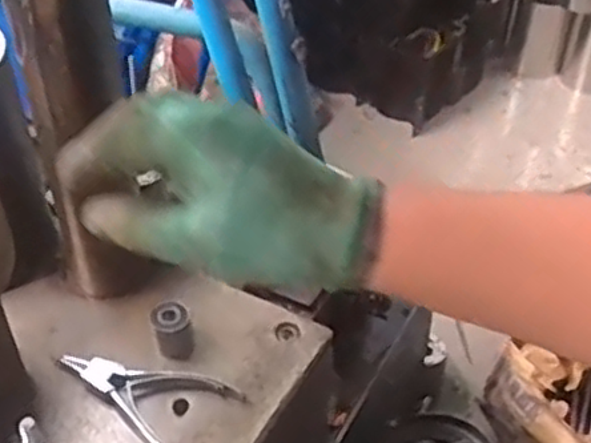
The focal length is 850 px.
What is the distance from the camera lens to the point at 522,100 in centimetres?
167.2

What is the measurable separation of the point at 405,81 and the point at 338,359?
90.5 centimetres

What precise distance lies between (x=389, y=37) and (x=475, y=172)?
0.31 metres

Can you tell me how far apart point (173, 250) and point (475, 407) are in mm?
774

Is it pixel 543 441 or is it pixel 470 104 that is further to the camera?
pixel 470 104

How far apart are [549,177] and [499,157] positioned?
0.10 m

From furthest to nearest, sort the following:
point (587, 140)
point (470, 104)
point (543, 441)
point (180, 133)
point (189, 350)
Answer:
point (470, 104) > point (587, 140) > point (543, 441) > point (189, 350) > point (180, 133)

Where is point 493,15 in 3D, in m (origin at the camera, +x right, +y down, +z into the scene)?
(0.383, -0.399, 1.684)

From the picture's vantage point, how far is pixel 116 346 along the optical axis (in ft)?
2.07

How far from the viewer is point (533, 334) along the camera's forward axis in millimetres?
435

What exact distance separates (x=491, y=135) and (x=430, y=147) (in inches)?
5.07

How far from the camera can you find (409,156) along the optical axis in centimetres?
147.5

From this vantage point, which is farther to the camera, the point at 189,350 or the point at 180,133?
the point at 189,350

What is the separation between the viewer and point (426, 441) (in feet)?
2.87

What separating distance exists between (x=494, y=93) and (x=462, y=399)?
0.78 metres

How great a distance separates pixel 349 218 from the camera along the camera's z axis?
1.339 ft

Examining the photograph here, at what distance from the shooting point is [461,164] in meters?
1.49

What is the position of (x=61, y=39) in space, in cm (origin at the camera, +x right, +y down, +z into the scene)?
(-14.4, -11.2, 52.4)

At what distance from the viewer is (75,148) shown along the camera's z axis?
1.382ft

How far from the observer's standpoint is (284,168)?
0.41m

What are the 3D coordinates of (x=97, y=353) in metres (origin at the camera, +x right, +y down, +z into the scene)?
(-0.148, 0.099, 0.626)

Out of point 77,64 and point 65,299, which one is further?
point 65,299

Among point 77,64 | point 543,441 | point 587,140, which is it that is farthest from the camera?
point 587,140
